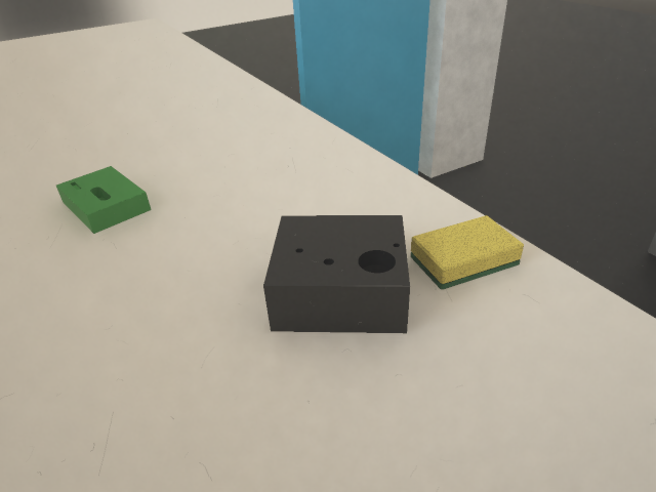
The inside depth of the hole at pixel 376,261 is 16mm.
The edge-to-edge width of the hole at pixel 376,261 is 31mm.
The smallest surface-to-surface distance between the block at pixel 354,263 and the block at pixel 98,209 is 197mm.
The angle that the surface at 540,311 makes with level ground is 0 deg.
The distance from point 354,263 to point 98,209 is 312mm.
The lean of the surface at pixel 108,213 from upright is 1 deg.
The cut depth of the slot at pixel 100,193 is 14mm.
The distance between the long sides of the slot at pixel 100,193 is 12mm.
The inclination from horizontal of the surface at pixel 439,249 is 0 deg.
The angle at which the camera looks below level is 36 deg.
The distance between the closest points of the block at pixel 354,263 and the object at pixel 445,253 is 10mm.
